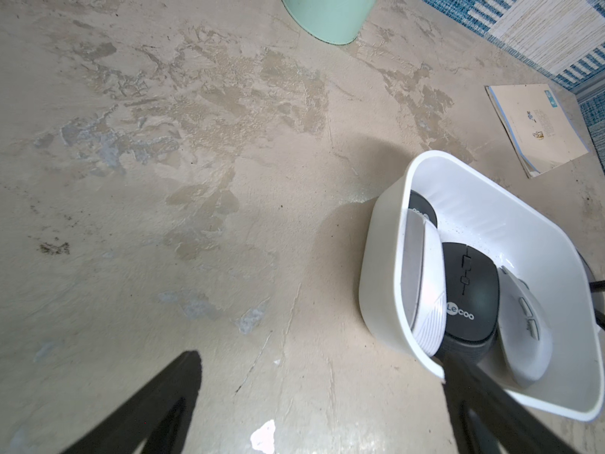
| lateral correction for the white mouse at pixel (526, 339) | right: 18.5 centimeters |
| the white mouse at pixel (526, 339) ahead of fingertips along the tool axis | 9.8 centimeters |
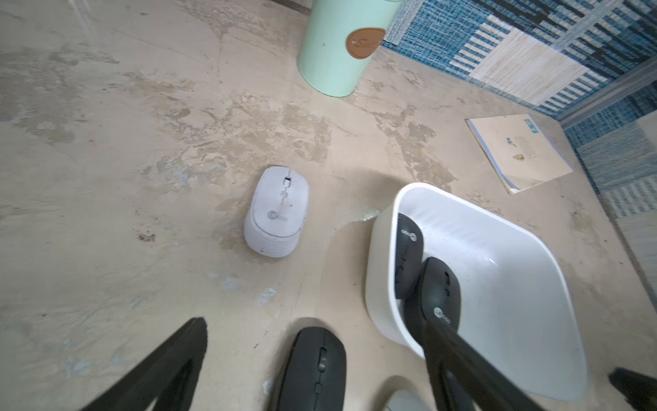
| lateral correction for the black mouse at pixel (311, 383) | left: 0.5 centimeters |
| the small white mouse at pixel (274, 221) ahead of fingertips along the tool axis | 12.5 centimeters |
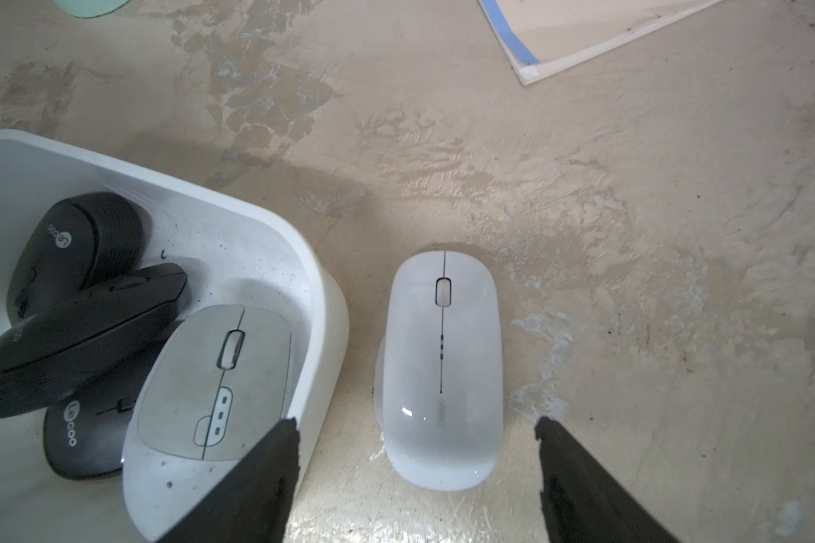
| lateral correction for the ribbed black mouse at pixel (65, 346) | left: 17.2 centimeters |
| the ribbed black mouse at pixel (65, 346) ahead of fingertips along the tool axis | 5.6 centimeters |
